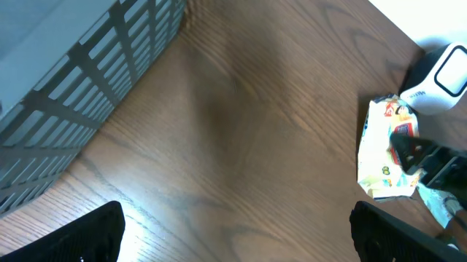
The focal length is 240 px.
Give the distance from the end effector fingertips to the grey slatted basket at pixel (51, 124). (Unit: mm)
=> approximately 172 millimetres
